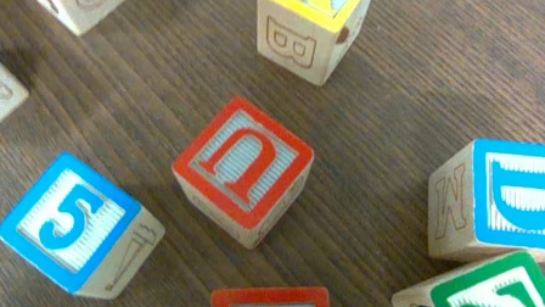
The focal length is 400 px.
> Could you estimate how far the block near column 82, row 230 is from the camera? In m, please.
around 0.107 m
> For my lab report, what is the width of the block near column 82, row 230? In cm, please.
around 4.0 cm
